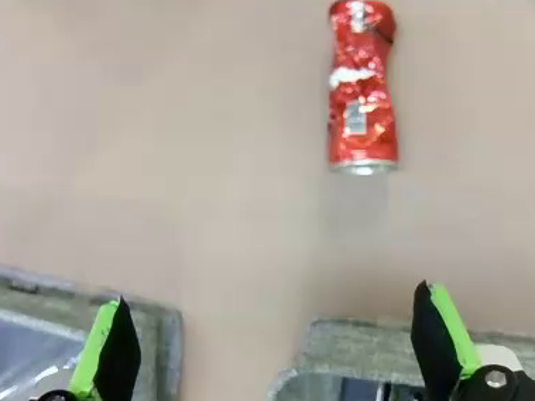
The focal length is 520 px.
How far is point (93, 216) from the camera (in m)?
0.442
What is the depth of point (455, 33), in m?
0.382
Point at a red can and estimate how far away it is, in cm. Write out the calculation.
Pixel: (364, 100)
Edges: (329, 85), (388, 85)
Span in pixels = 388 - 329 = 59 px
Real span ≈ 4.3 cm
Distance from the camera = focal length × real span / span in pixels = 520 × 4.3 / 59 = 37.9 cm
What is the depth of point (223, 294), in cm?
40.7
